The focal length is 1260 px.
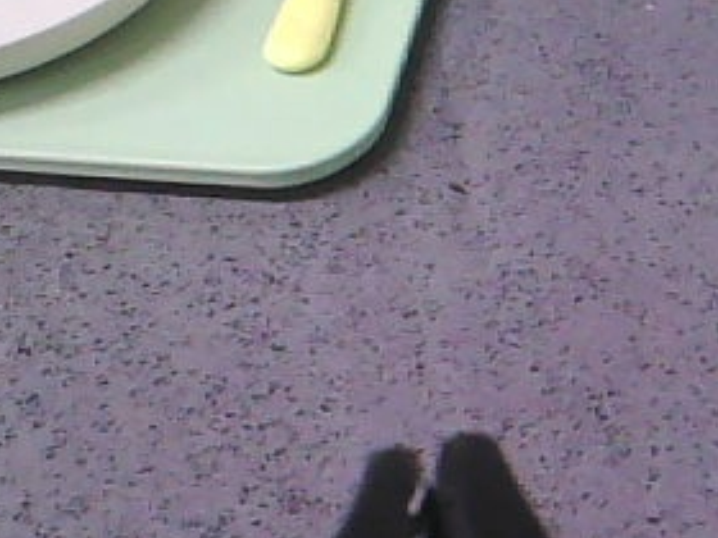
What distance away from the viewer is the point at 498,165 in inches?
15.17

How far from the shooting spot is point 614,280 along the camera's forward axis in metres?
0.35

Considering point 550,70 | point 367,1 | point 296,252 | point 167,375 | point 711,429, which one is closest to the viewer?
point 711,429

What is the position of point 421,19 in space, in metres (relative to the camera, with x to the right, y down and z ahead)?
(0.022, -0.089, 0.444)

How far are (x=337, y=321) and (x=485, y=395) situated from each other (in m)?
0.05

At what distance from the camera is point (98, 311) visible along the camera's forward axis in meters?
0.36

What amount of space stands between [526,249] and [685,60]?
10.2 centimetres

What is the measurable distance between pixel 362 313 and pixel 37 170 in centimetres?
12.1

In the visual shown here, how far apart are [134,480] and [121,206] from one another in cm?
10.3

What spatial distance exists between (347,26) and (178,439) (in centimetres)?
17.5

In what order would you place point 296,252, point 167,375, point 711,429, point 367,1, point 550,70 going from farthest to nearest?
point 367,1, point 550,70, point 296,252, point 167,375, point 711,429

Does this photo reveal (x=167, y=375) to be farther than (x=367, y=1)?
No

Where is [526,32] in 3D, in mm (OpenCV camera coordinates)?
(58, -82, 432)

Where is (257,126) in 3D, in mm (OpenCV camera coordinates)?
(-33, -46, 407)

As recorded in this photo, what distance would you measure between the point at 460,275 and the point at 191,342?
0.08 meters

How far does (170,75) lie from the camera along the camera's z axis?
43.3 centimetres

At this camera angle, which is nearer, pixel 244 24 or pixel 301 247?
pixel 301 247

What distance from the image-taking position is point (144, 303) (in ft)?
1.19

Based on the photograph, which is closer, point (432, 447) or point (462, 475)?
point (462, 475)

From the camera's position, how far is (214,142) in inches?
15.92

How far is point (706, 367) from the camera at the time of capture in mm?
322

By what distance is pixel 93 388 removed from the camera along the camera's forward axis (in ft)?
1.13

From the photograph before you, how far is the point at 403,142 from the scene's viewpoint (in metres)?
0.40
